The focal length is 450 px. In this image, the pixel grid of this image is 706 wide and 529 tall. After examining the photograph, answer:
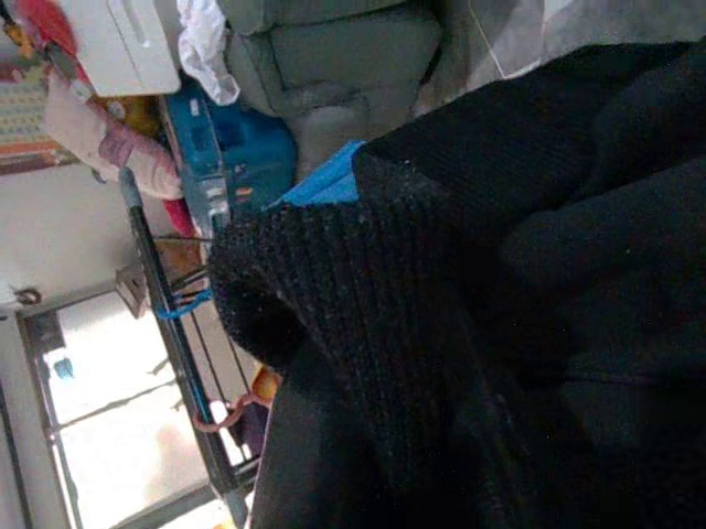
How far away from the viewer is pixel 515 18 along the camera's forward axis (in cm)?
93.5

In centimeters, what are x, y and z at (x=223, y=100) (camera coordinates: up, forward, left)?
(33.5, 91.8, 27.4)

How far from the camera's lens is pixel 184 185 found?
1145 millimetres

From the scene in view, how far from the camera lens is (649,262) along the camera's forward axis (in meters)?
0.083

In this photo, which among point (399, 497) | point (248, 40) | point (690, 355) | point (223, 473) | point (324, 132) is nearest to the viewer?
point (399, 497)

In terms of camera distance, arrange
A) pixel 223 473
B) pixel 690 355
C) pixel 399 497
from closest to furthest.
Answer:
pixel 399 497, pixel 690 355, pixel 223 473

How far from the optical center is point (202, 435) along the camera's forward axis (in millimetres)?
637

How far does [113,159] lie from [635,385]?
1294 millimetres

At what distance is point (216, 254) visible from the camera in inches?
2.68

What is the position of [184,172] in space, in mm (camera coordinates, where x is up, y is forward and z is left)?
(217, 1071, 411)

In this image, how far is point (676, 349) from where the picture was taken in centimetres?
8.0

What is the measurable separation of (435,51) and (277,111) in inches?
16.56

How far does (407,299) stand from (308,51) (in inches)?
37.78

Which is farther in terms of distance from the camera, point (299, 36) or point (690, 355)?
point (299, 36)

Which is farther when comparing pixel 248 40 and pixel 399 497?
pixel 248 40

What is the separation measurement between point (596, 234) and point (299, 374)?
0.195 ft

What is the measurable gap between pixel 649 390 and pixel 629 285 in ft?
0.062

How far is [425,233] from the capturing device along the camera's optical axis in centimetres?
6.1

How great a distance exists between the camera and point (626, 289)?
83 mm

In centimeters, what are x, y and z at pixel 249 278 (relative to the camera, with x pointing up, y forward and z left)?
(-0.2, 6.7, 1.6)

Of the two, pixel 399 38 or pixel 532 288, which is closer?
pixel 532 288

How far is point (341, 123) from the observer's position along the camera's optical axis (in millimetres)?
1070

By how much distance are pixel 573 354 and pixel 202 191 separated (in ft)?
3.520
